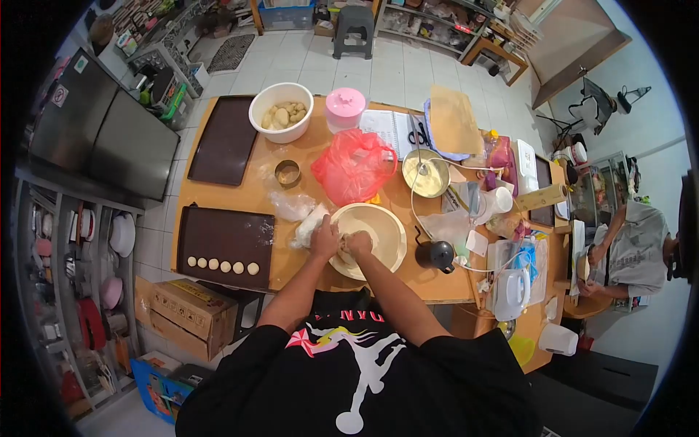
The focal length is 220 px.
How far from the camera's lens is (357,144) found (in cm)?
65.4

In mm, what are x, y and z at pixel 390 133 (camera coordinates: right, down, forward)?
(129, -337, 757)

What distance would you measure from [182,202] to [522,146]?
1394mm

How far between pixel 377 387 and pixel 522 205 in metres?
0.834

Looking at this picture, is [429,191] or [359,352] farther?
[429,191]

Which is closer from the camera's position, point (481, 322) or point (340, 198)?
point (340, 198)

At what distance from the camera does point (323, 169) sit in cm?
65.3

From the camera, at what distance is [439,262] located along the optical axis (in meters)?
0.622

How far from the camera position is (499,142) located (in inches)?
27.23

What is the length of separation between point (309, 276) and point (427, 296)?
458mm

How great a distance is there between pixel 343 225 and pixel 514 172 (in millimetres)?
749

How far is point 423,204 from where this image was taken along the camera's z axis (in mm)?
722

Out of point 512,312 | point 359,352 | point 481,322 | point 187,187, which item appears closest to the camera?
point 359,352

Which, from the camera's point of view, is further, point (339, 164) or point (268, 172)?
point (268, 172)

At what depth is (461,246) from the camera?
0.737 m

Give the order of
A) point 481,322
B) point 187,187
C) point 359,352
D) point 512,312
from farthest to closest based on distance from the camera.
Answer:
point 481,322 → point 187,187 → point 512,312 → point 359,352

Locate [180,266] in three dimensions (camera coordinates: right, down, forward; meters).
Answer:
(-0.625, 0.142, 0.617)

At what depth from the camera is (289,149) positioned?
72.3 centimetres

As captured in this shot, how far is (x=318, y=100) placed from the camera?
0.743 m

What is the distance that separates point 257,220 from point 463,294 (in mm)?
762

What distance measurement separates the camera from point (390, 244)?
0.679m

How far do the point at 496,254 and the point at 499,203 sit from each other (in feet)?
0.614

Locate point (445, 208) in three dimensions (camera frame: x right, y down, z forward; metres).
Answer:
(0.313, -0.065, 0.724)
